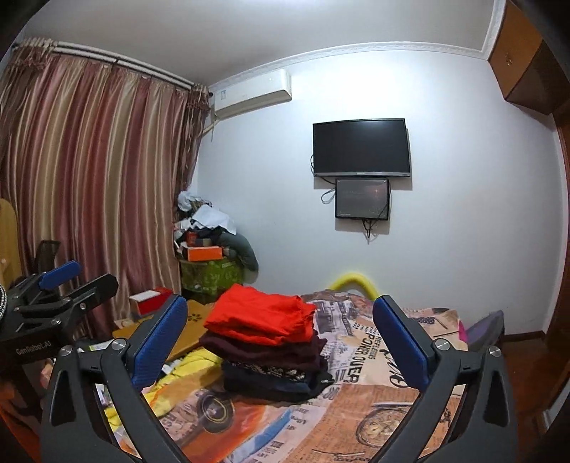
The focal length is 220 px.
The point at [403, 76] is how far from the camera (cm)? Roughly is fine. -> Roughly 118 centimeters from the viewpoint.
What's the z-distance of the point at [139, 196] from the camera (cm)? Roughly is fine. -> 155 centimeters, roughly.
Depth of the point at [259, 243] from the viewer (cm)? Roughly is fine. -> It's roughly 192 centimeters from the lens.
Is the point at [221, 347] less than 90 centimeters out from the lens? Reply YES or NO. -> YES
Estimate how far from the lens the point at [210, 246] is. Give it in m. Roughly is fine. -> 1.65 meters.
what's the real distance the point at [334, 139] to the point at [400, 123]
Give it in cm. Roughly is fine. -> Looks like 51 centimeters.
